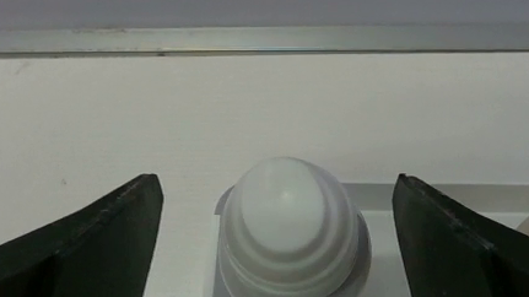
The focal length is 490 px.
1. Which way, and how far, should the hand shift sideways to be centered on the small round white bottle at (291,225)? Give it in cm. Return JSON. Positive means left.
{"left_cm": -0.4}
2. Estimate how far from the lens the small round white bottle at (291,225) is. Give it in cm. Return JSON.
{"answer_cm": 10.4}
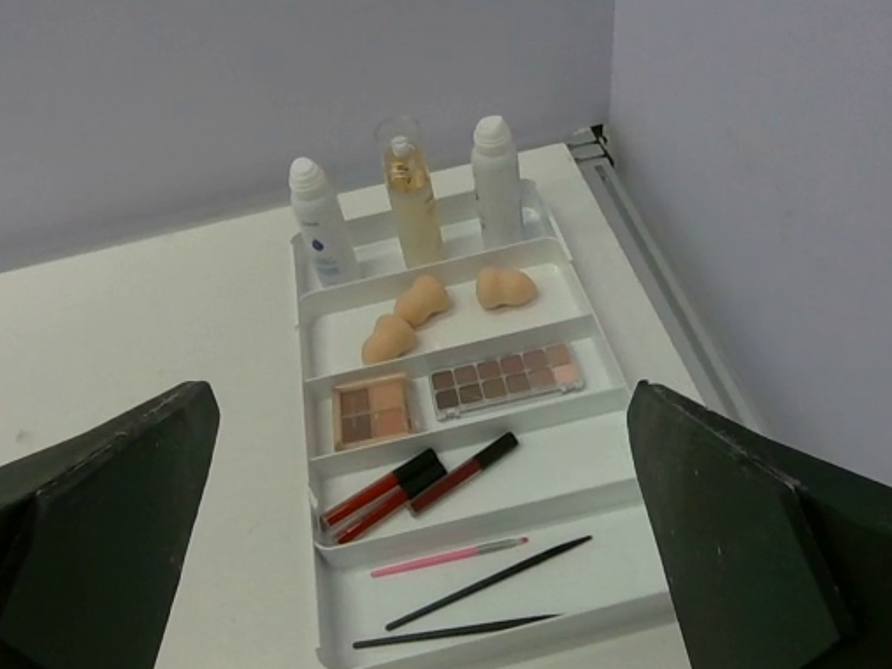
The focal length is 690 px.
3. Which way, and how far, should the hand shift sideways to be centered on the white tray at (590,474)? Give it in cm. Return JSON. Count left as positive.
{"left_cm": -13.4}
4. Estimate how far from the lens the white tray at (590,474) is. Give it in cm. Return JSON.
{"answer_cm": 53.8}
